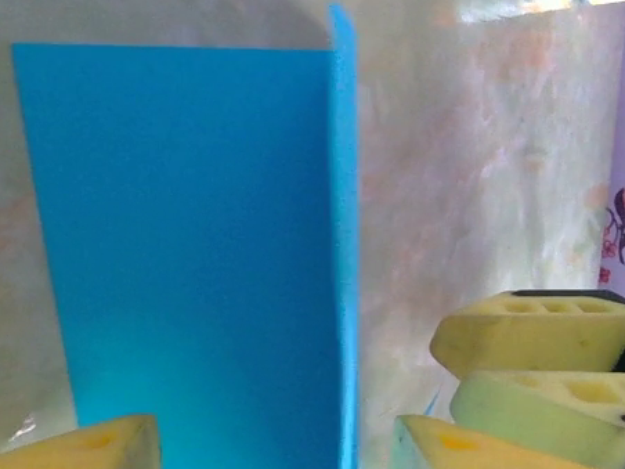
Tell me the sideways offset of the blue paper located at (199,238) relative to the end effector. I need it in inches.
left 0.5 in
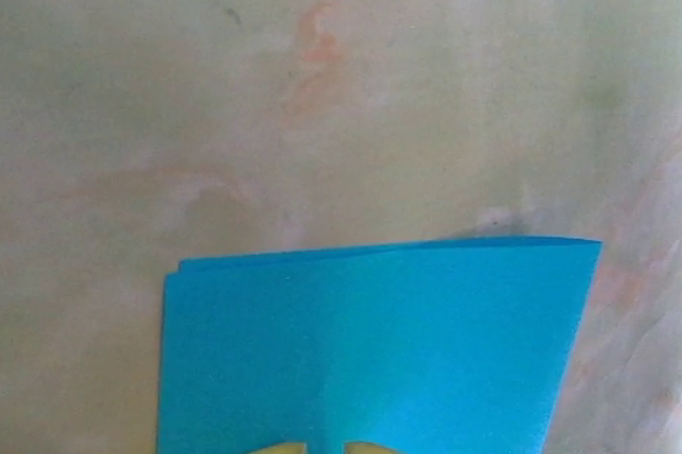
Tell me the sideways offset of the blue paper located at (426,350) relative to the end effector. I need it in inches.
right 0.7 in
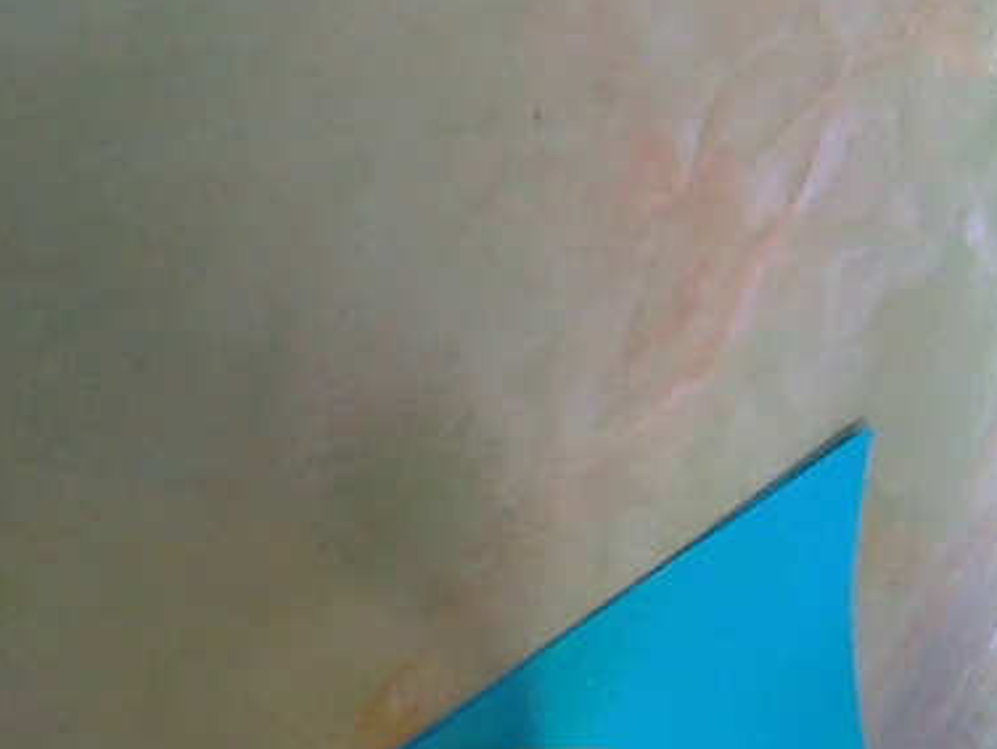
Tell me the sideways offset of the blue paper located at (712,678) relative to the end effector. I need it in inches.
right 0.7 in
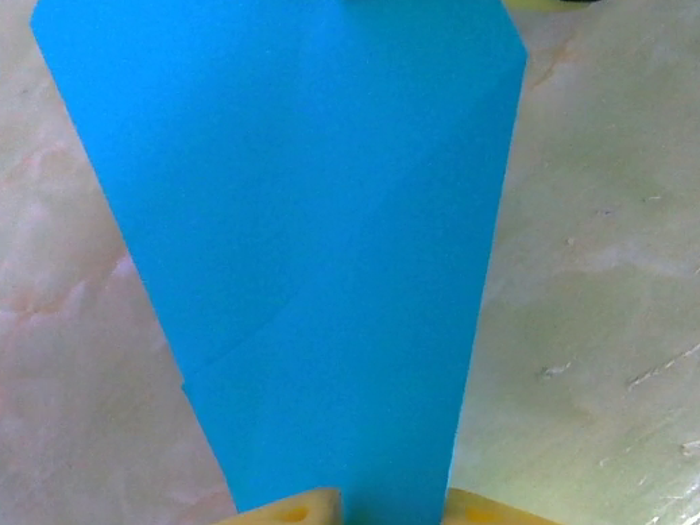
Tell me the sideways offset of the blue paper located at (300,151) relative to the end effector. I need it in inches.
left 0.8 in
